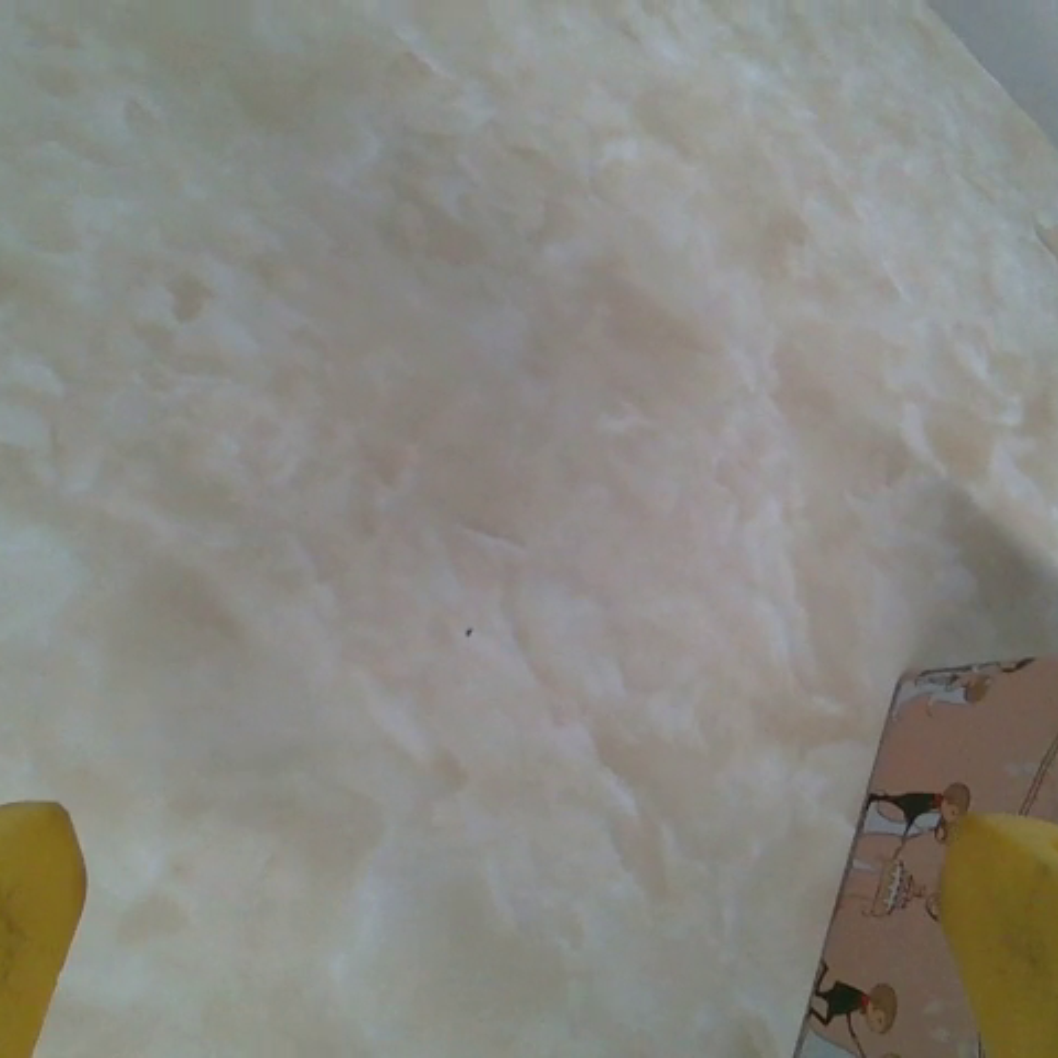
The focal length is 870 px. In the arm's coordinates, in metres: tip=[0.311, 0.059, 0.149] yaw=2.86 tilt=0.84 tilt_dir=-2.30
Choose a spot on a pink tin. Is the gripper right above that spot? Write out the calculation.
Pink tin: pixel (893, 871)
Going straight down, the gripper lands at: (264, 816)
Offset right in the image ≈ 0.186 m
Offset up in the image ≈ -0.017 m
Image right, in the arm's axes = (cos(yaw), sin(yaw)) = (cos(2.86), sin(2.86)) = (-0.961, 0.278)
Image up, in the arm's axes = (-sin(yaw), cos(yaw)) = (-0.278, -0.961)
Move = offset right × image right + offset up × image up = 0.186 × (-0.961, 0.278) + (-0.017) × (-0.278, -0.961) = (-0.174, 0.068) m
New position = tip + move = (0.311, 0.059) + (-0.174, 0.068) = (0.137, 0.127) m
Distance to move = √((-0.174)² + 0.068²) = 0.187 m
Lined up (within 0.02 m)? 0.187 ≥ 0.02, so no
